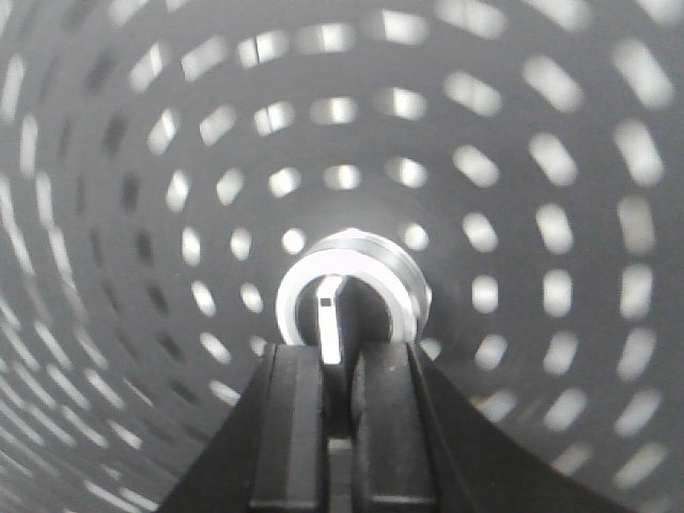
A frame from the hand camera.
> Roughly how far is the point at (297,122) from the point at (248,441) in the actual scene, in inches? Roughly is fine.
Approximately 3 in.
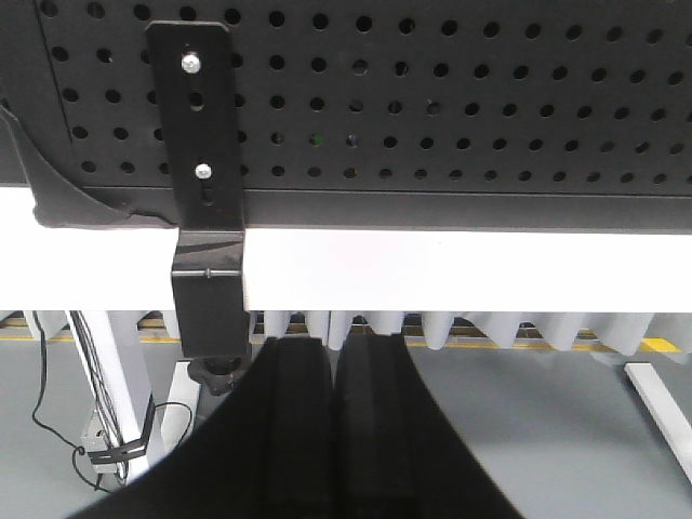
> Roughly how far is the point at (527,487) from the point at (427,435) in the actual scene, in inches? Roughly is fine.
Approximately 45 in.
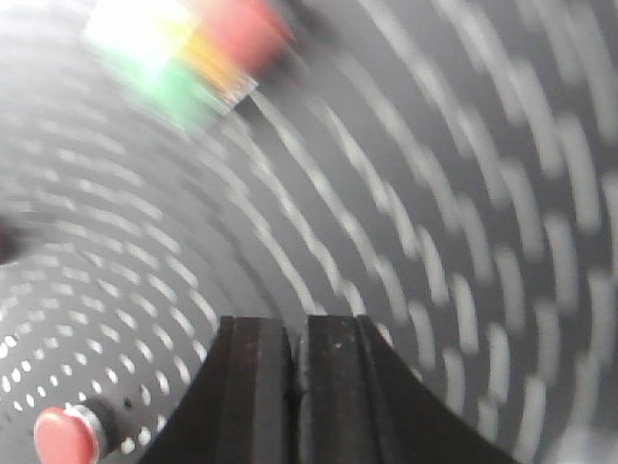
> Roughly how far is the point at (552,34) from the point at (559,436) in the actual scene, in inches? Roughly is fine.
Approximately 4 in.
